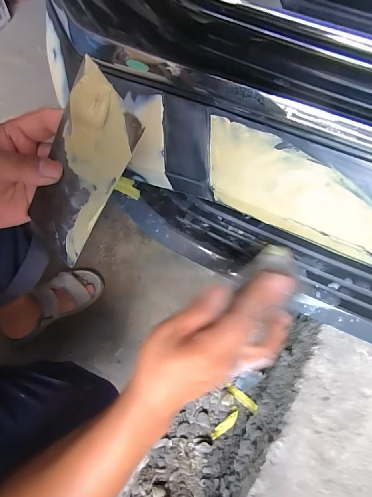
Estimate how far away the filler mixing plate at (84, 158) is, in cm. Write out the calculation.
Edge pixels: (115, 90), (51, 251)
Actual size ≈ 13.5 cm
Size in the image = √((115 - 51)² + (251 - 90)²) = 173 px
Focal length ≈ 290 px
Depth = focal length · actual size / size in the image = 290 · 13.5 / 173 = 22.6 cm
